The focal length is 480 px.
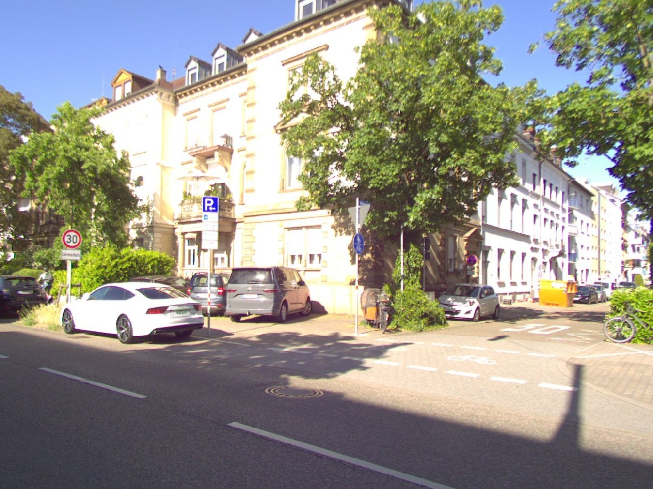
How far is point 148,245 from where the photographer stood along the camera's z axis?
2941 centimetres

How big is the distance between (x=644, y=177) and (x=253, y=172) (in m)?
15.9

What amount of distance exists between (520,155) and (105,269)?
1800cm

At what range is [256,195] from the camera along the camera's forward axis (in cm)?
2411

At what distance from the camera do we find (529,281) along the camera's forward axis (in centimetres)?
3950

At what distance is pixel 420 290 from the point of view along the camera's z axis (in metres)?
16.5

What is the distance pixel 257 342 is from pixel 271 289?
3295mm

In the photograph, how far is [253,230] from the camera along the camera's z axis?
945 inches

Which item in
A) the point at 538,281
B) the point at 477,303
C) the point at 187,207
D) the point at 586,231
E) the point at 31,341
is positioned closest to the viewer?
the point at 31,341

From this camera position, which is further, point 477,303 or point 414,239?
point 477,303

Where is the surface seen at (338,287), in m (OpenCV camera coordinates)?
(0.47, 1.81, 20.83)

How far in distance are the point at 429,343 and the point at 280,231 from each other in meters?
11.7

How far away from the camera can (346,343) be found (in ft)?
41.2

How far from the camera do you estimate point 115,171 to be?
15.5m

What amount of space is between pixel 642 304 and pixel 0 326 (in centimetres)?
1955

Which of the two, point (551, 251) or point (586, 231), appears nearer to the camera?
point (551, 251)

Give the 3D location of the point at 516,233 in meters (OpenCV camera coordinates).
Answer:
(13.67, -0.73, 36.80)

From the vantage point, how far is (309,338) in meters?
13.2

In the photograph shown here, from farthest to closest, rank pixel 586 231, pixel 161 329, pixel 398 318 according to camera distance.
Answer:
1. pixel 586 231
2. pixel 398 318
3. pixel 161 329

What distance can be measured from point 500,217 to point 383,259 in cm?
1694

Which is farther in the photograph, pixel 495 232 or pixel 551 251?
pixel 551 251

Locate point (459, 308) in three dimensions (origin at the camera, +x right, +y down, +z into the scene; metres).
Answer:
(5.21, 2.49, 19.72)

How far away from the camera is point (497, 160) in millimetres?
15954
